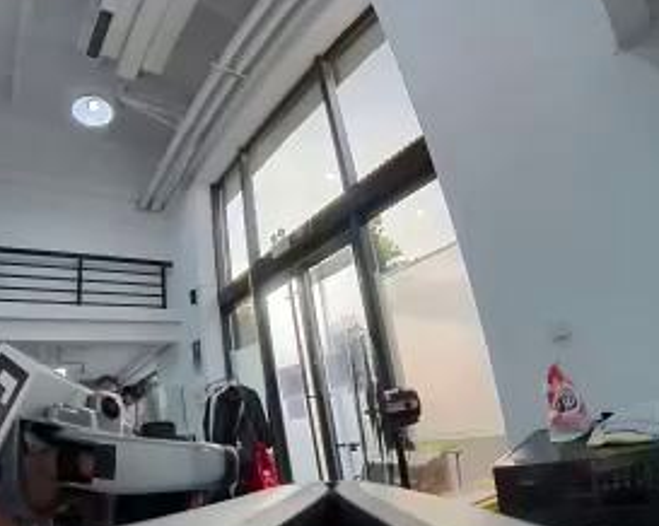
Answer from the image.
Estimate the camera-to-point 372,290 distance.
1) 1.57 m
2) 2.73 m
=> 2
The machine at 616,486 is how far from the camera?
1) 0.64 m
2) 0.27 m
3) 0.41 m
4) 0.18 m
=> 1
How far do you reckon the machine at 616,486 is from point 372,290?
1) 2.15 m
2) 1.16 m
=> 1
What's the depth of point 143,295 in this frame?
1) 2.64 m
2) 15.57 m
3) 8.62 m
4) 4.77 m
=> 4
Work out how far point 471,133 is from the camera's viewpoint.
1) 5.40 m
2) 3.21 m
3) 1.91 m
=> 3
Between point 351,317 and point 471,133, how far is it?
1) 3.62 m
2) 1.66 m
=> 2
